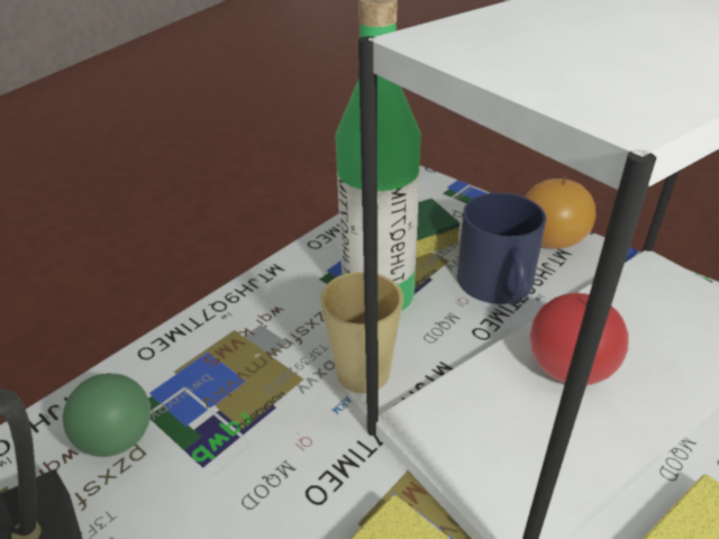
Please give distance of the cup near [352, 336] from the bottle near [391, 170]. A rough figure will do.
147 millimeters.
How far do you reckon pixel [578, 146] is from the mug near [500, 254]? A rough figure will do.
375 millimeters.
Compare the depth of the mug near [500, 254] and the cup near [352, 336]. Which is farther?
The mug.
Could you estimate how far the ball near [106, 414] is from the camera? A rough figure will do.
476 millimeters.
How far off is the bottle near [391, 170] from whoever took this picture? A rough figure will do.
534 millimeters.
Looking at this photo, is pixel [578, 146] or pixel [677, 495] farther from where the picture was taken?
Pixel [677, 495].
